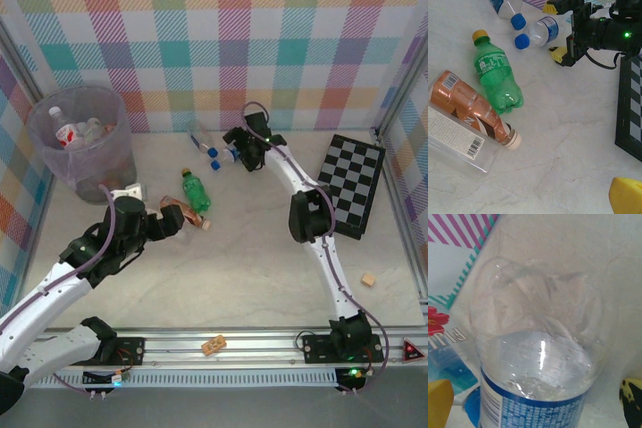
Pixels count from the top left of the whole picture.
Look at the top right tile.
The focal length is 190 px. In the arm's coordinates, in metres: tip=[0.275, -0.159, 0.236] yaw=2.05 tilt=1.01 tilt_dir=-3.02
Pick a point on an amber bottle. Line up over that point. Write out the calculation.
Amber bottle: at (468, 109)
Going straight down, the gripper lands at: (441, 202)
Gap right in the image ≈ 0.008 m
Gap up in the image ≈ 0.121 m
Image right, in the arm's axes = (cos(yaw), sin(yaw)) = (cos(2.05), sin(2.05)) = (-0.461, 0.887)
Image up, in the arm's axes = (-sin(yaw), cos(yaw)) = (-0.887, -0.461)
Move = gap right * image right + gap up * image up = 0.008 * (-0.461, 0.887) + 0.121 * (-0.887, -0.461) = (-0.111, -0.049) m
Goal = tip + move = (0.275, -0.159) + (-0.111, -0.049) = (0.164, -0.208) m
Distance to move = sqrt((-0.111)^2 + (-0.049)^2) = 0.121 m
Lined up to begin with (within 0.02 m)? 0.121 >= 0.02, so no
